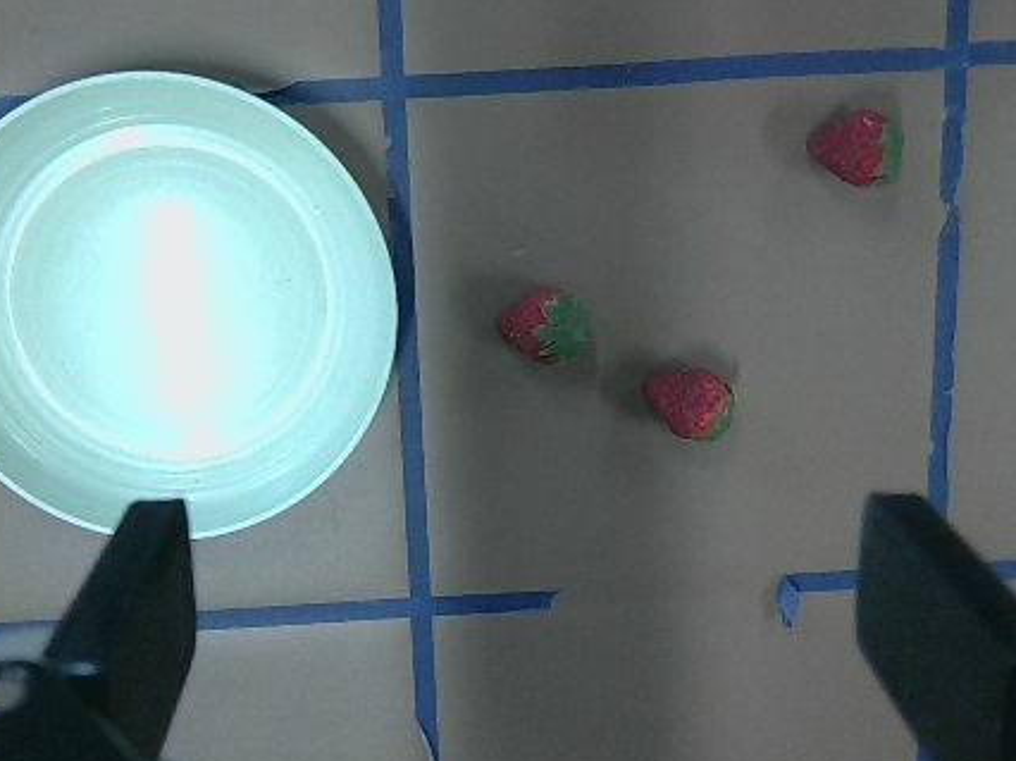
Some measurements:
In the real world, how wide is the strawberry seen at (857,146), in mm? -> Maybe 35 millimetres.
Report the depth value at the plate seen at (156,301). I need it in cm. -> Looks like 47.6 centimetres.
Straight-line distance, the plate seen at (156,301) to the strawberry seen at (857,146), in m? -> Close to 0.297 metres.
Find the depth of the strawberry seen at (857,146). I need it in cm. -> About 44.9 centimetres.
